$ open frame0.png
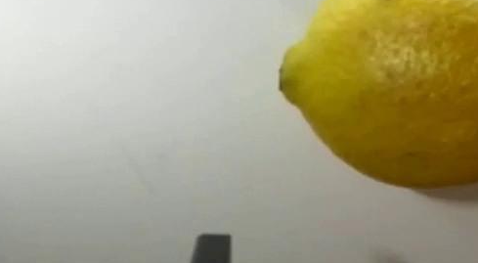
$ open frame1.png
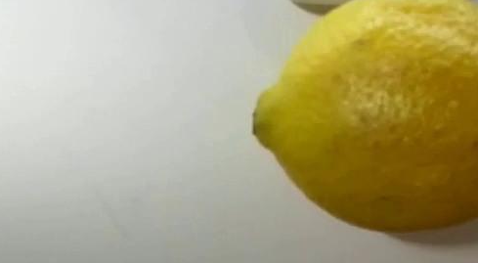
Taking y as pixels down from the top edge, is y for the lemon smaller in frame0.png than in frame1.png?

yes

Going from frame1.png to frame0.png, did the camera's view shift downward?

yes

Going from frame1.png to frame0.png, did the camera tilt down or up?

down

